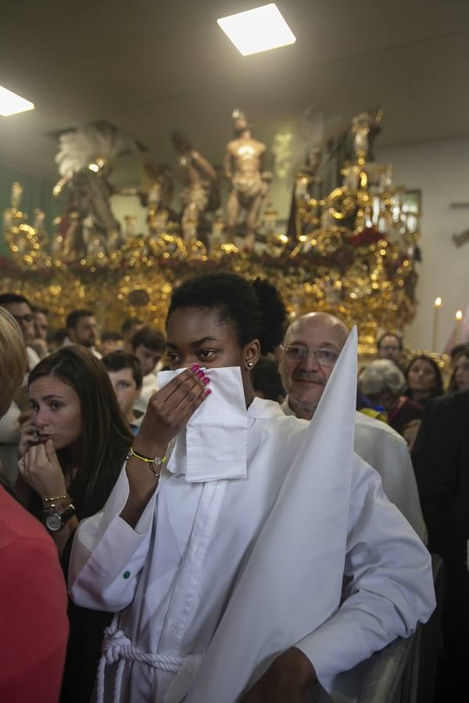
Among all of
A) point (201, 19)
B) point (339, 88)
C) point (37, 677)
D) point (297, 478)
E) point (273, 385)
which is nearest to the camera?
point (37, 677)

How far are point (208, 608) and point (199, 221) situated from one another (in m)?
10.1

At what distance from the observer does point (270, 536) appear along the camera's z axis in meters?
1.13

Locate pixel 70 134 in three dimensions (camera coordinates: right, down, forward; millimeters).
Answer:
(-3676, -4869, 12312)

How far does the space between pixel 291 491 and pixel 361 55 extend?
996 cm

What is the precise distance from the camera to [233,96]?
11.2 m

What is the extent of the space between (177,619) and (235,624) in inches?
9.8

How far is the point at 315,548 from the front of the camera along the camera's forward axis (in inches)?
44.3

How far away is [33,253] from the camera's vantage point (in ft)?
34.9

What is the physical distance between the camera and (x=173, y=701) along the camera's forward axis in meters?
1.22

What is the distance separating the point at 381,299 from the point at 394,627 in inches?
268

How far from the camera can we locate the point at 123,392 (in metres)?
3.30

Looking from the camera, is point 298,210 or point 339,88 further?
point 339,88

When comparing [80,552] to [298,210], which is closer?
[80,552]

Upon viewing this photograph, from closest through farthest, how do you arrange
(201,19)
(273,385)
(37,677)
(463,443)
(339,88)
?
(37,677) → (463,443) → (273,385) → (201,19) → (339,88)

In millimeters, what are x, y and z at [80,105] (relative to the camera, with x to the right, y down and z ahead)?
(-3203, -5142, 11438)

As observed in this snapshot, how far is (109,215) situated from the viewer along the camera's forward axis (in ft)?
37.2

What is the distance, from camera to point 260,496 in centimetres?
134

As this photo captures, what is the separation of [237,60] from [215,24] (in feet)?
5.36

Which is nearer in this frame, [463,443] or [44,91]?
[463,443]

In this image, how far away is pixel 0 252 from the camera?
1177 cm

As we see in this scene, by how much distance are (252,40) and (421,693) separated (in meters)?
5.87

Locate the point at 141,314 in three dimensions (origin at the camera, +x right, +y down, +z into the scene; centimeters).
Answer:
(-161, -64, 945)
